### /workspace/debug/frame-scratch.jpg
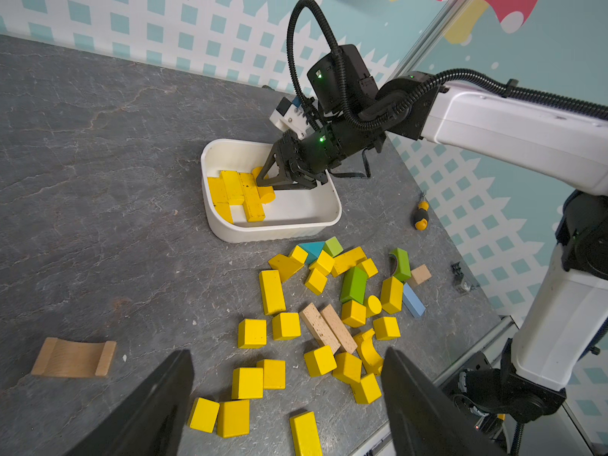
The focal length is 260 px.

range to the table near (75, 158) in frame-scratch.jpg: 13.2 in
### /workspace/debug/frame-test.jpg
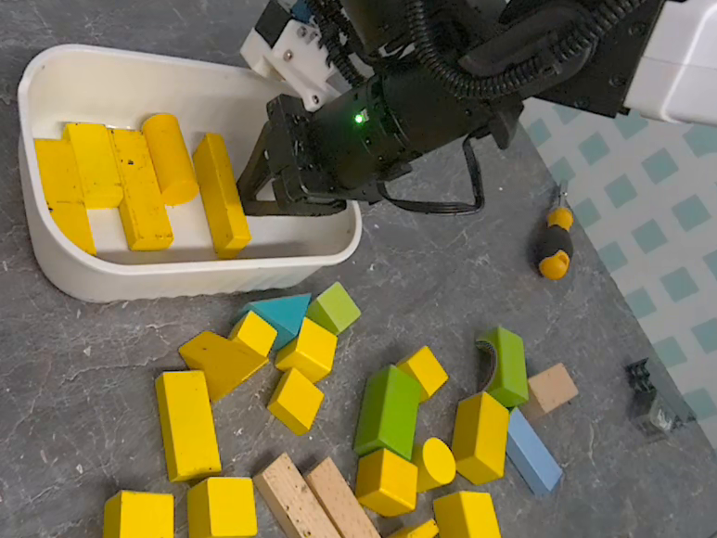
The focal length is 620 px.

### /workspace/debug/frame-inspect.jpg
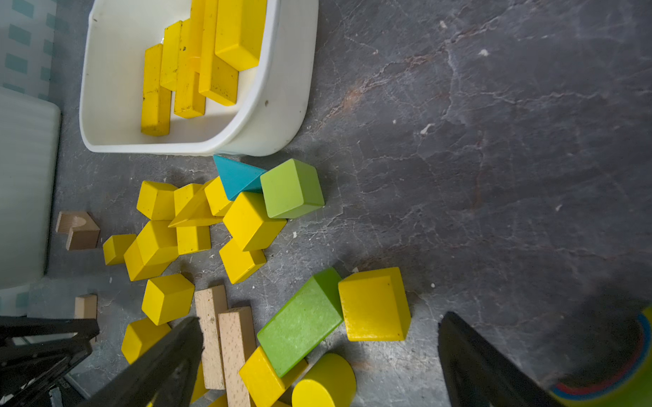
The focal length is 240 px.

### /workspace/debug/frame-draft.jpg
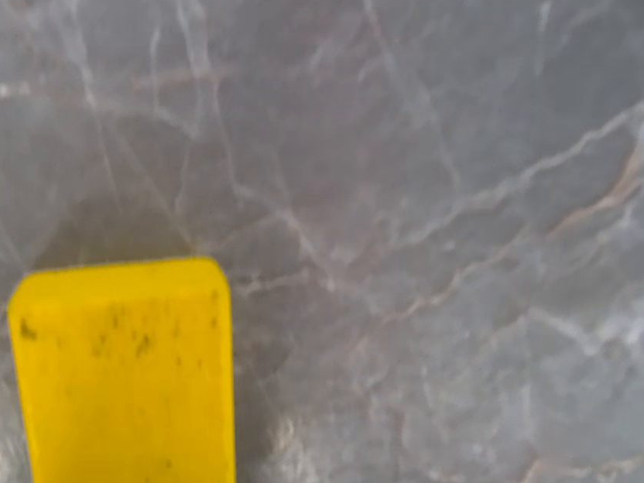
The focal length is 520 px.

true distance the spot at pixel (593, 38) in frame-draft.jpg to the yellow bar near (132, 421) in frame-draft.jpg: 3.3 in
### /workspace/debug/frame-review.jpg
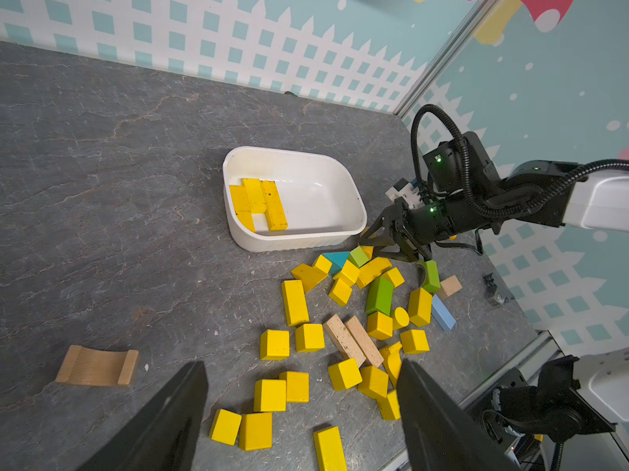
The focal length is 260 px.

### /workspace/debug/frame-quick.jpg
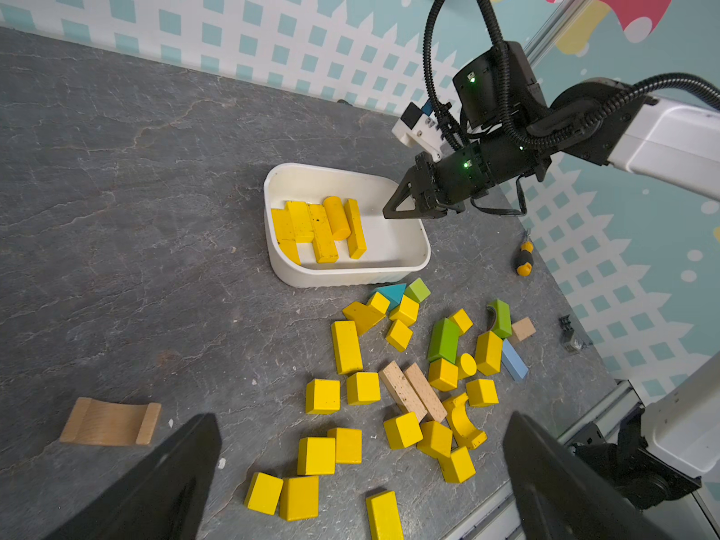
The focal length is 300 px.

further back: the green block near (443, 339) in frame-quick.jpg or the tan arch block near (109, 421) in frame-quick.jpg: The green block
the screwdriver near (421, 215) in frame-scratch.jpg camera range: 27.4 in
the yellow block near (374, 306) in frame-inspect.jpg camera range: 5.0 in
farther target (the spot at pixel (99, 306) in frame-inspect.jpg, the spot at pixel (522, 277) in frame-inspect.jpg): The spot at pixel (99, 306) in frame-inspect.jpg
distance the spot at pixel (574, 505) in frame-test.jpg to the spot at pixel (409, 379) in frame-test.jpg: 8.0 in
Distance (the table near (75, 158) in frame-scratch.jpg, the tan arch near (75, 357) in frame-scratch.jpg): 10.1 in
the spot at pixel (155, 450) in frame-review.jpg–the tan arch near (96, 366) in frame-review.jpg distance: 10.6 in
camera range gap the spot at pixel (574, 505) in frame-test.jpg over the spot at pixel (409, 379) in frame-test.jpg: 3.9 in
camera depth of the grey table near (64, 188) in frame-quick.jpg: 13.0 in
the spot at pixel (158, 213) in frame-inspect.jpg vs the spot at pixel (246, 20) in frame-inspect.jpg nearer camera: The spot at pixel (246, 20) in frame-inspect.jpg
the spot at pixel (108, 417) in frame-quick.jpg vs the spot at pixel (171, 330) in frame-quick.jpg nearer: The spot at pixel (108, 417) in frame-quick.jpg
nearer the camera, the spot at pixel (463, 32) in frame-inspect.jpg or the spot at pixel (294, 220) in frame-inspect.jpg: The spot at pixel (463, 32) in frame-inspect.jpg
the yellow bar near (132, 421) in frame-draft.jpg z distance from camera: 2.6 in
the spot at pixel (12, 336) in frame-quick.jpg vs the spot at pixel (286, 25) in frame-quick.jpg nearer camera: The spot at pixel (12, 336) in frame-quick.jpg
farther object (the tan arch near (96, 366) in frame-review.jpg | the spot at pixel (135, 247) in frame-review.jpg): The spot at pixel (135, 247) in frame-review.jpg
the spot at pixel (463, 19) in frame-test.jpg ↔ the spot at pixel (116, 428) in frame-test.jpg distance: 11.4 in
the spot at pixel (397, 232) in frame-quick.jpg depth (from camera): 20.7 in
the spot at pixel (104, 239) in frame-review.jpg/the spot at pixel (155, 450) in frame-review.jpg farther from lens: The spot at pixel (104, 239) in frame-review.jpg
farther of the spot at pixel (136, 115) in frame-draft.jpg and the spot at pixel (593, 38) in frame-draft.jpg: The spot at pixel (593, 38) in frame-draft.jpg
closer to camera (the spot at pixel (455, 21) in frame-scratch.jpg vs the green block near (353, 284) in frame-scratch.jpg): The green block near (353, 284) in frame-scratch.jpg
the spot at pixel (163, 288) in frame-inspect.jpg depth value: 8.4 in
